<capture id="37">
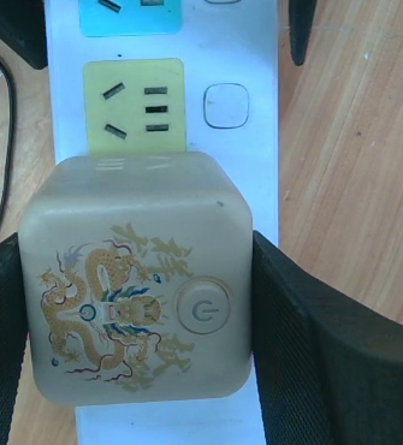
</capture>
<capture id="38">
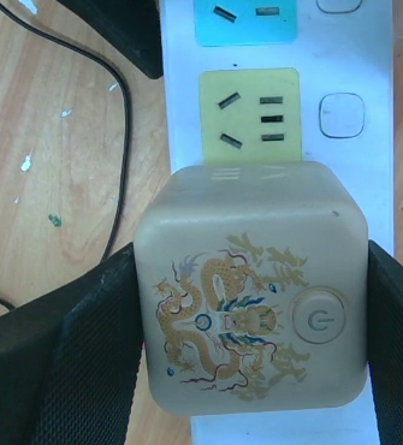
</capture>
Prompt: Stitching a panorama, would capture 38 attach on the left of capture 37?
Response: Yes

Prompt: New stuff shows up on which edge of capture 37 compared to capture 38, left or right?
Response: Right

